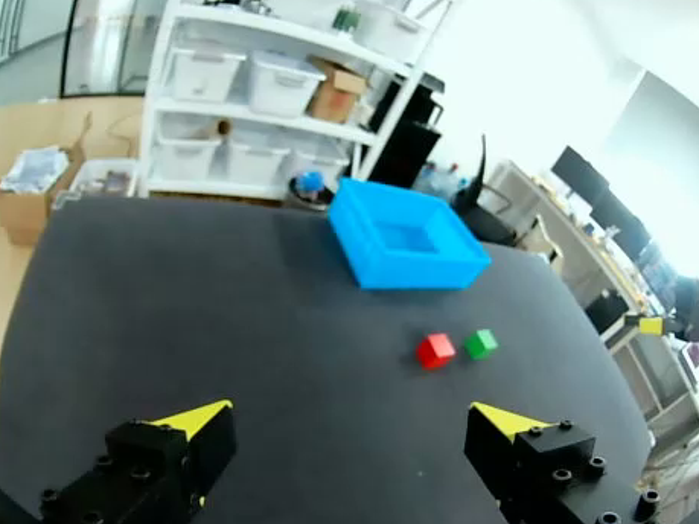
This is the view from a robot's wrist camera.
From the viewpoint of this photo, the red cube @ column 436, row 351 is 14.0in away.
Looking through the camera, the point at column 442, row 320 is about 17.7in away.
The range from the camera to the point at column 337, row 369 is 12.5in.
Between the point at column 300, row 66 and the point at column 450, row 130, the more distant from the lens is the point at column 450, row 130.
Of the point at column 445, row 511 and the point at column 355, row 44, the one sitting further away is the point at column 355, row 44.
From where the picture was taken, the point at column 375, row 482 is about 9.4in away.
As the crow flies, the point at column 450, row 130 to the point at column 300, row 66 is 55.7in.
